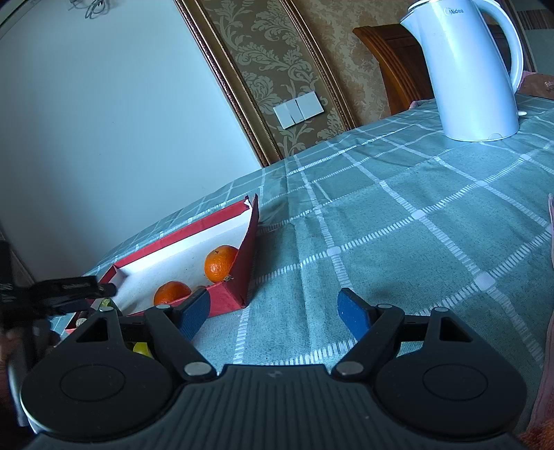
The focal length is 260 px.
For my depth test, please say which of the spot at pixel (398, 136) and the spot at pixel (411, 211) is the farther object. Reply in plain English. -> Farther: the spot at pixel (398, 136)
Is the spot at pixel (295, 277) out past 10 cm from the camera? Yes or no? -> Yes.
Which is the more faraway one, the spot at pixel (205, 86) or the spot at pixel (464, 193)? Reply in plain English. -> I'd go with the spot at pixel (205, 86).
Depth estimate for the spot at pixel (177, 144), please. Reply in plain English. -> That's 86.0 cm.
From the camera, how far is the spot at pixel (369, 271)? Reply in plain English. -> I'd say 19.0 cm.
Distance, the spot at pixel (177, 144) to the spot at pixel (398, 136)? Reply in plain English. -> approx 74.3 cm
